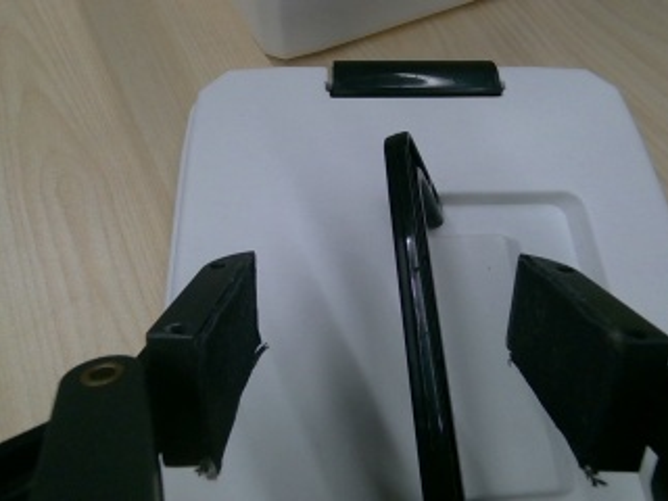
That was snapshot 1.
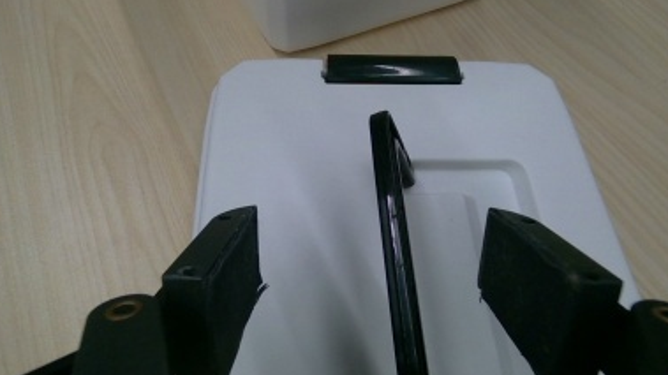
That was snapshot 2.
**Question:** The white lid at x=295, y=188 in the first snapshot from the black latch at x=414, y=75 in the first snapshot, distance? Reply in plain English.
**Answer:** As the crow flies, the white lid at x=295, y=188 in the first snapshot to the black latch at x=414, y=75 in the first snapshot is 6.7 centimeters.

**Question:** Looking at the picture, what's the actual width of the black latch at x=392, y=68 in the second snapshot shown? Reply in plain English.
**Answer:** To grasp the black latch at x=392, y=68 in the second snapshot shown, the gripper must open about 1.5 centimeters.

